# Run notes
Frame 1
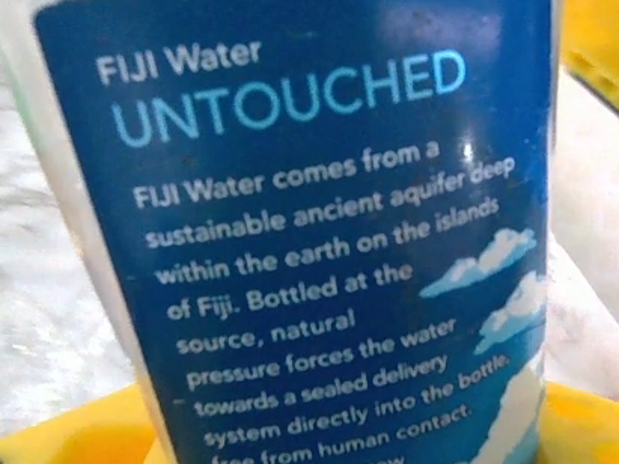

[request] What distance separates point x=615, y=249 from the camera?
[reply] 61.2 cm
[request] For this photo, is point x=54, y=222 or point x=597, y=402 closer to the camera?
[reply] point x=597, y=402
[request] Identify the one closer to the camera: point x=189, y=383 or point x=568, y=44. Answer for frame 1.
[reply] point x=189, y=383
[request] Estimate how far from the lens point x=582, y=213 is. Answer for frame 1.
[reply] 63.7 cm
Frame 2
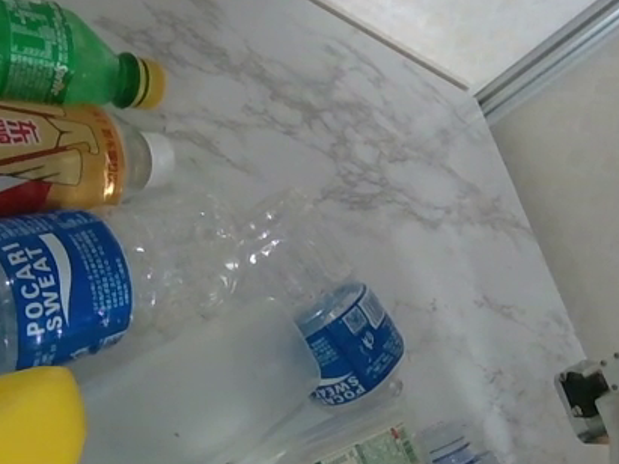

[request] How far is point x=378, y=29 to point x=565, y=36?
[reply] 27.2 cm
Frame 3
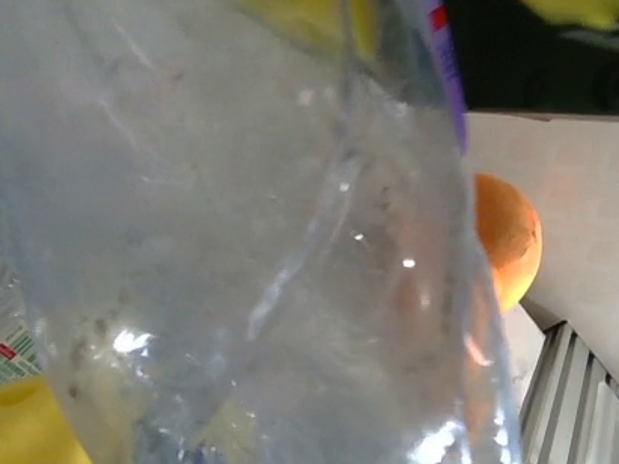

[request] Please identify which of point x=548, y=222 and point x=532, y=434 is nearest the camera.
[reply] point x=532, y=434
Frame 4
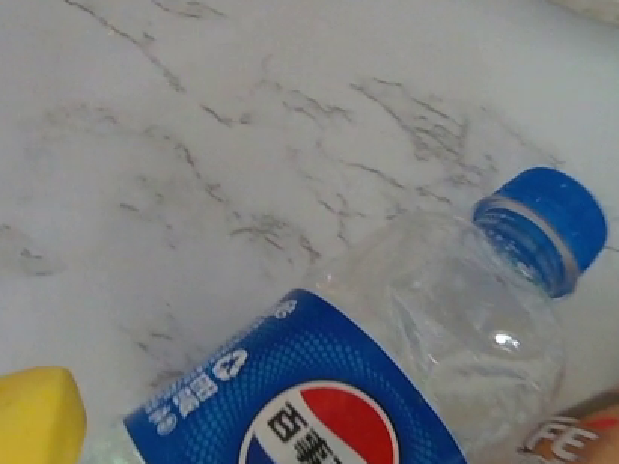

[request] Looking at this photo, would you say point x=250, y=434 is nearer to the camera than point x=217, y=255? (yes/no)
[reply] yes
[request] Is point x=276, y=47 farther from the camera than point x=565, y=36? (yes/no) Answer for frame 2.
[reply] no
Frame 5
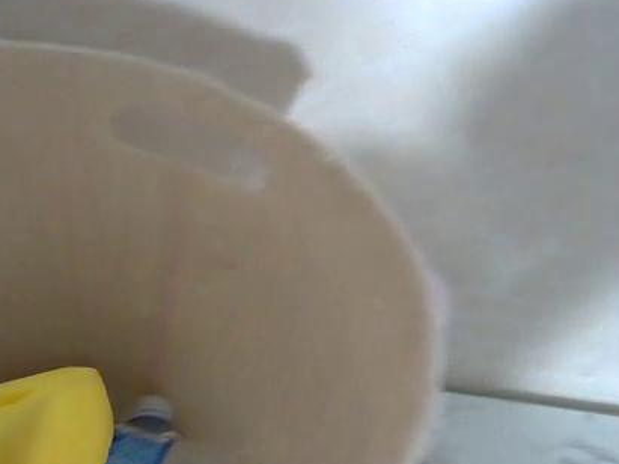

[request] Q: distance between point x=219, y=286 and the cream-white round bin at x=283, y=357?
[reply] 6.4 cm
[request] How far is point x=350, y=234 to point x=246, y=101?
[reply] 9.0 cm
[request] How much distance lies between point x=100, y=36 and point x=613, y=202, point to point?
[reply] 38.0 cm
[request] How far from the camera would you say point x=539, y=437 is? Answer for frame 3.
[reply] 46.9 cm
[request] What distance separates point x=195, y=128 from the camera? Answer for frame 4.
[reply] 16.0 cm
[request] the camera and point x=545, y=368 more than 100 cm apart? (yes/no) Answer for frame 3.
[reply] no
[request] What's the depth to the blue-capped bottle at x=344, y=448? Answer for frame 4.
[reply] 9.8 cm
